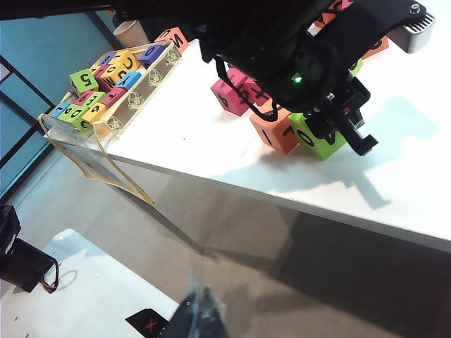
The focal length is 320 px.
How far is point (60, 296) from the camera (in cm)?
47.6
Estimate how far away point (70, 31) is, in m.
2.65
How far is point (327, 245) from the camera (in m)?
1.12
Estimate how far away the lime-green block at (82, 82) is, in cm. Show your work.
Physical size ≈ 5.5 cm
Endpoints: (73, 86), (94, 78)
Size in the image = sqrt((94 - 73)^2 + (86 - 78)^2) = 22 px
Depth = focal length * physical size / size in the image = 320 * 5.5 / 22 = 80.0 cm
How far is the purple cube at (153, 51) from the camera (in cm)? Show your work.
Physical size ≈ 6.1 cm
Endpoints: (142, 63), (160, 45)
Size in the image = sqrt((160 - 142)^2 + (63 - 45)^2) = 25 px
Depth = focal length * physical size / size in the image = 320 * 6.1 / 25 = 78.1 cm
